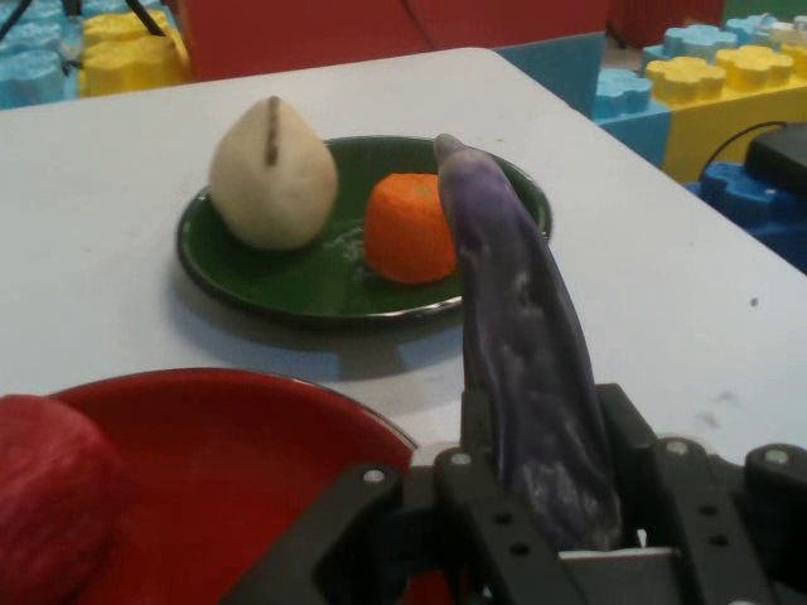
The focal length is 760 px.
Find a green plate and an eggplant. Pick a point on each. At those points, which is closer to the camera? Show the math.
Green plate: at (272, 276), depth ~ 45.3 cm
Eggplant: at (525, 366), depth ~ 17.4 cm
Compare the depths: 17.4 < 45.3
Answer: eggplant
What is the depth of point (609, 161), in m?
0.578
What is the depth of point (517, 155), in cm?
59.2
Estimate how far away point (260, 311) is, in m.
0.382
